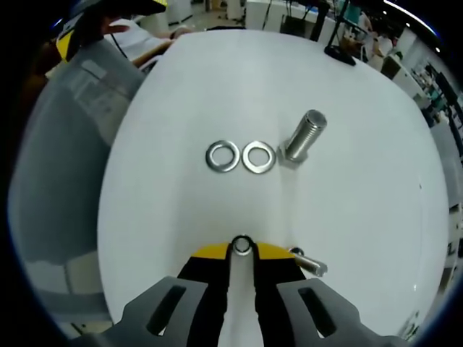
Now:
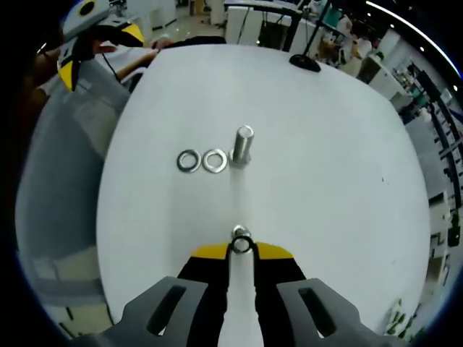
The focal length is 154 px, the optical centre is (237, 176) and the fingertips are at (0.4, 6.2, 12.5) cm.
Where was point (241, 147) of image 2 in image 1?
[304, 138]
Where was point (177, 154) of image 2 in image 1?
[205, 147]
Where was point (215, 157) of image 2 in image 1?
[257, 152]
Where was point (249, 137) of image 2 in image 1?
[320, 125]
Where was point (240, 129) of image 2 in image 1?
[307, 111]
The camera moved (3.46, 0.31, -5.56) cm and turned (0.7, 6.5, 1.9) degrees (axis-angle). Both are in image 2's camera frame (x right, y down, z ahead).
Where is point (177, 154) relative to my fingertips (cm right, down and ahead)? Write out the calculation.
In image 1: (205, 147)
Lens distortion: small
Without the rotation = (205, 147) rotated by (-0.7, -6.5, -1.9) degrees = (185, 149)
Shift in x = 185 - 177 = 8 px, too small to triangulate
Depth ≈ 21.3 cm
Right of the camera ≈ -8.8 cm
Down from the camera ≈ -3.3 cm
Offset = (right, down, depth) - fingertips = (-8.8, -3.3, 21.3) - (0.4, 6.2, 12.5) = (-9.2, -9.5, 8.8) cm
Between the fingers? no
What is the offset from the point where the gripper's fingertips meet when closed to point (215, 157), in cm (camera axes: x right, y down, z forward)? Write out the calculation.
In image 1: (257, 152)
Lens distortion: small
Without the rotation = (257, 152) rotated by (-0.7, -6.5, -1.9) degrees = (239, 154)
Shift in x = 239 - 215 = 24 px
Pixels from centre = 239 - 237 = 2 px
Depth = (focal length * move right - pixels from centre * move ahead) / shift = (154 * 3.46 - 2 * (-5.56)) / 24 = (532.84 - (-11.12)) / 24 = 543.96 / 24 = 22.7 cm
Right of the camera = (x - centre x) * depth / focal length = (215 - 237) * 22.7 / 154 = -3.2 cm
Down from the camera = (y - centre y) * depth / focal length = (157 - 176) * 22.7 / 154 = -2.8 cm
Offset = (right, down, depth) - fingertips = (-3.2, -2.8, 22.7) - (0.4, 6.2, 12.5) = (-3.6, -9.0, 10.2) cm
Between the fingers? no
